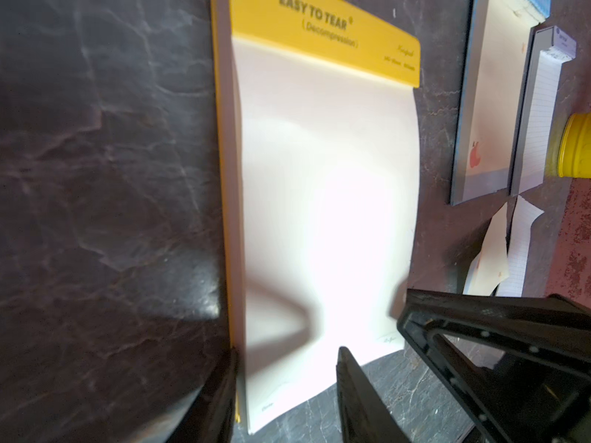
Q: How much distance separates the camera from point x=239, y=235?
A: 8.1 centimetres
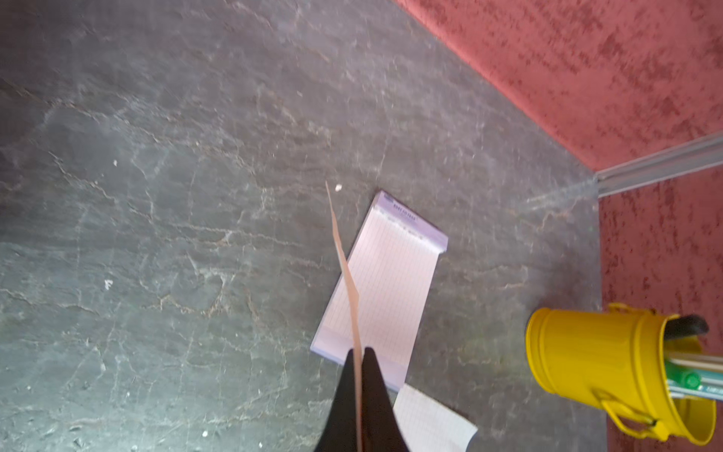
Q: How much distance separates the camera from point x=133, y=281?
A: 17.2 centimetres
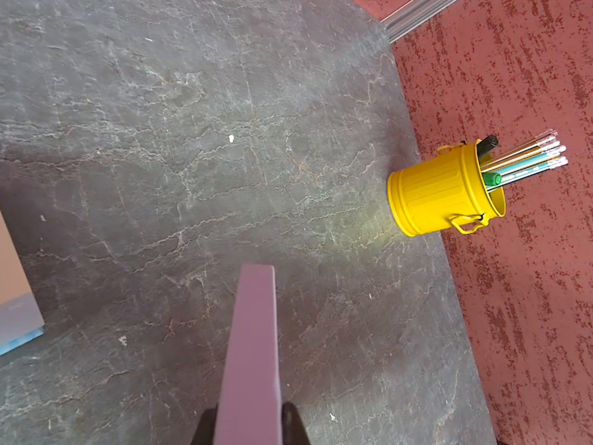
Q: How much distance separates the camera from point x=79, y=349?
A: 18.7 centimetres
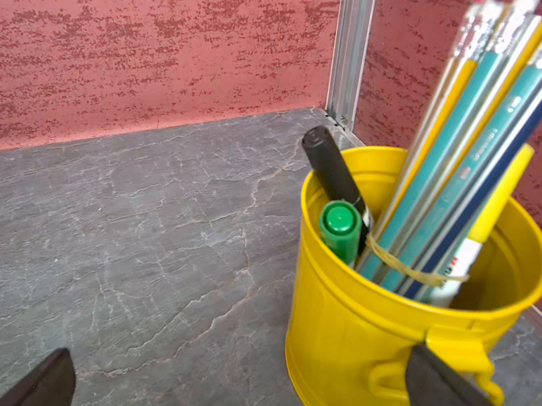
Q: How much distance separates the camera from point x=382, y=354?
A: 13.6 centimetres
